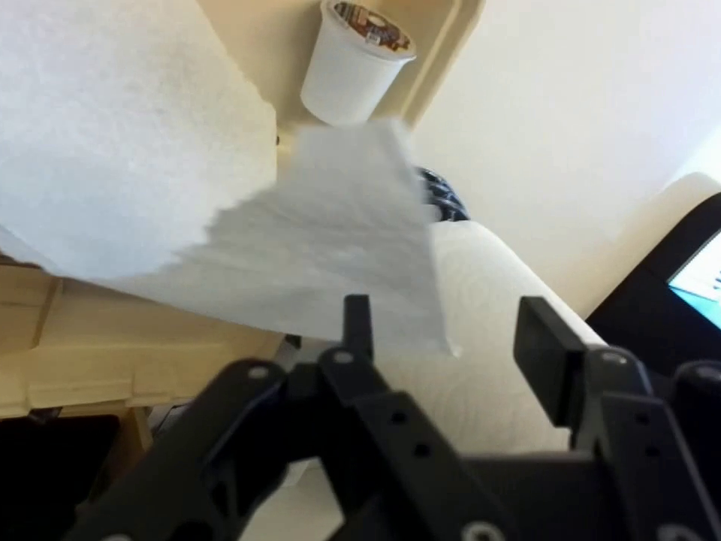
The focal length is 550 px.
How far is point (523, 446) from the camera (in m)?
0.25
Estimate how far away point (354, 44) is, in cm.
24.9
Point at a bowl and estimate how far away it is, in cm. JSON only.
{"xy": [446, 45], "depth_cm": 27.0}
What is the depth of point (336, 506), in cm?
57.9
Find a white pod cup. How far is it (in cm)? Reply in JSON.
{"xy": [351, 78], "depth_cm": 26.1}
